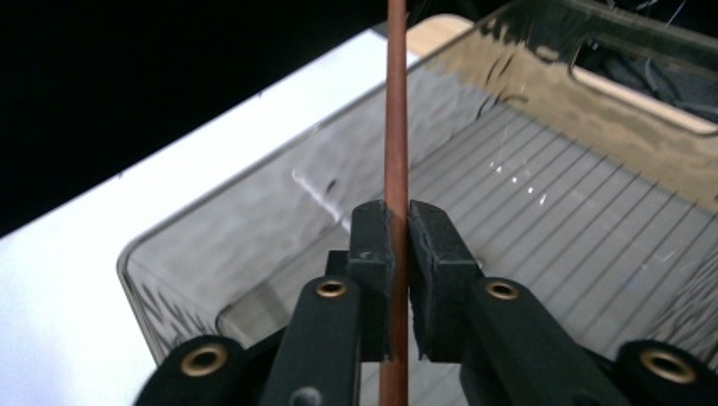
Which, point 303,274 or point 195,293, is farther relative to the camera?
point 303,274

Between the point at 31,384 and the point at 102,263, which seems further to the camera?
the point at 102,263

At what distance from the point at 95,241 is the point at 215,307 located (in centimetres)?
11.2

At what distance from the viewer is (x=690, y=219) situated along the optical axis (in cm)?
19.7

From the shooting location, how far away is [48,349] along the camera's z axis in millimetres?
202

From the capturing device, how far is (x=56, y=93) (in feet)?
1.48

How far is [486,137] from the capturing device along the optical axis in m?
0.25

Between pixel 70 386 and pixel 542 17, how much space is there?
335 millimetres

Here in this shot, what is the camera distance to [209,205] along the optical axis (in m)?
0.15

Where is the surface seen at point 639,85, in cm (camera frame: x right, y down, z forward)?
(93.9, -39.8, 121.6)

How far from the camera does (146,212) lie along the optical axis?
9.92 inches

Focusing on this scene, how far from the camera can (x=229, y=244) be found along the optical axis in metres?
0.18

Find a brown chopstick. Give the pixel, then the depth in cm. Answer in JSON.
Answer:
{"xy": [393, 102], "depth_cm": 13.0}

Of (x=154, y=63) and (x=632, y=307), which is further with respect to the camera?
(x=154, y=63)

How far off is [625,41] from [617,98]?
0.120 ft

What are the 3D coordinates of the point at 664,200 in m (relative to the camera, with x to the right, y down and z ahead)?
(0.173, -0.002, 0.205)

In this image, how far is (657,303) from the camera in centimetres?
17.3

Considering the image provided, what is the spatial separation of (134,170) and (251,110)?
99 mm
